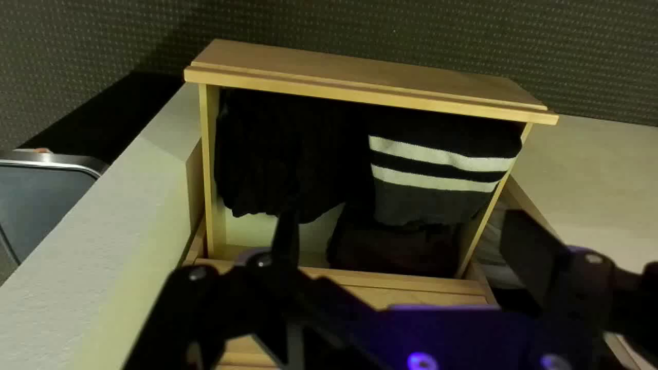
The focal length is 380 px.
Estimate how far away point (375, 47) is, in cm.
129.4
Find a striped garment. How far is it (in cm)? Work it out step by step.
Location: (442, 154)
Opposite edges: (371, 167), (510, 167)
Size in pixels = 510 − 371 = 139 px
Actual size ≈ 25.3 cm
Distance = focal length × actual size ÷ size in pixels = 380 × 25.3 ÷ 139 = 69.2 cm
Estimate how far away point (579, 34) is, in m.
1.297
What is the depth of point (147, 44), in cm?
125.2
